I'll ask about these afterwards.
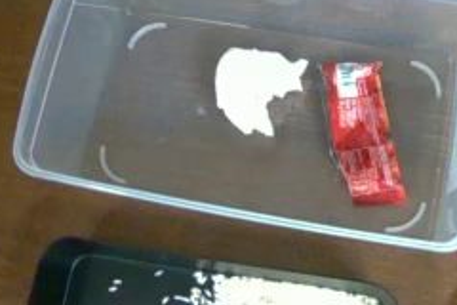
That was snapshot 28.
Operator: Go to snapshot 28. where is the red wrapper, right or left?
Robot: right
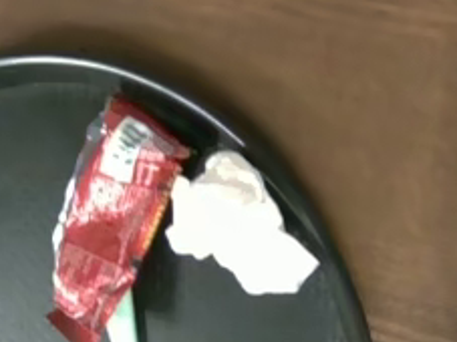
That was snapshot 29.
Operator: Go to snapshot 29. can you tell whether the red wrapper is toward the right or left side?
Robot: left
